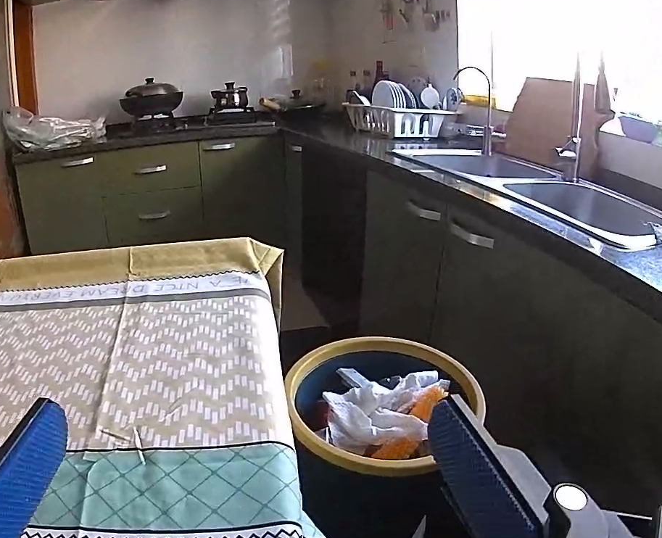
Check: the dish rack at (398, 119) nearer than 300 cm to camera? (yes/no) Yes
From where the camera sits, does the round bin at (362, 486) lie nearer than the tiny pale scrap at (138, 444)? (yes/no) No
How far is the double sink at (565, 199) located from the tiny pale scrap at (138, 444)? 108.1 cm
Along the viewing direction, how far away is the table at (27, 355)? 42.5 cm
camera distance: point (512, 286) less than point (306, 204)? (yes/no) Yes
